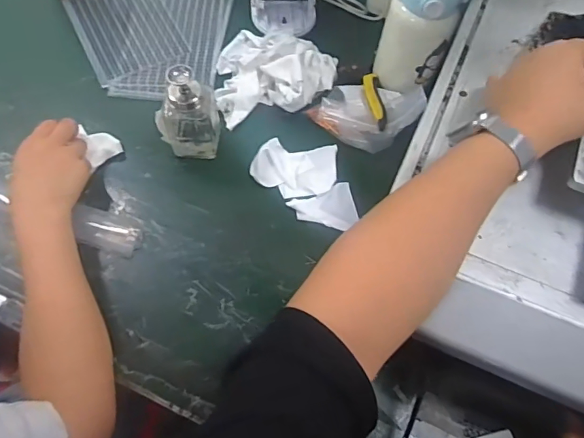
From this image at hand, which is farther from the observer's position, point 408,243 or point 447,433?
point 447,433

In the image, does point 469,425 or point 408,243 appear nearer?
point 408,243

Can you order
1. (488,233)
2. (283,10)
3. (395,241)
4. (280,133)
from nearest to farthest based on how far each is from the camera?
(395,241) < (488,233) < (280,133) < (283,10)

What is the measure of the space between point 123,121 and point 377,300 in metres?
0.417

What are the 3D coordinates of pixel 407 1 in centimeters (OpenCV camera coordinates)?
(13.2, -24.8, 52.0)

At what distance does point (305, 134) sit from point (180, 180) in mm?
166

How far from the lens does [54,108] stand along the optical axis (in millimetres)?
607

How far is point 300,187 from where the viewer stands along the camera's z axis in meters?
0.556

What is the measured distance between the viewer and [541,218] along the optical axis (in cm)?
38.2

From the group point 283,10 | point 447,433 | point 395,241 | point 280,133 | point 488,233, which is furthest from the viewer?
point 283,10

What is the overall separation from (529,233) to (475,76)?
0.170 metres

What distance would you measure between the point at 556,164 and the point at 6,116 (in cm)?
63.1

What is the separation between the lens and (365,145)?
575 mm

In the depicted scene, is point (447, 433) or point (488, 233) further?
point (447, 433)

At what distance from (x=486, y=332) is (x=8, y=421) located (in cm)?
37.9

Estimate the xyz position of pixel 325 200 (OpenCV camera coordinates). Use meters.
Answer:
(0.041, -0.023, 0.550)

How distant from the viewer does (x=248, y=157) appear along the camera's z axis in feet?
1.883

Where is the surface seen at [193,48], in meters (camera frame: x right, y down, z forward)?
(-0.135, -0.237, 0.646)

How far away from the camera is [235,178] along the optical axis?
0.565 metres

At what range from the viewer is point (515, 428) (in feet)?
1.396

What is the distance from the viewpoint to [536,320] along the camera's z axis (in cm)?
34.8

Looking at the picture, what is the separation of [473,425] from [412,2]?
45.1 cm

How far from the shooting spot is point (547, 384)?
348mm
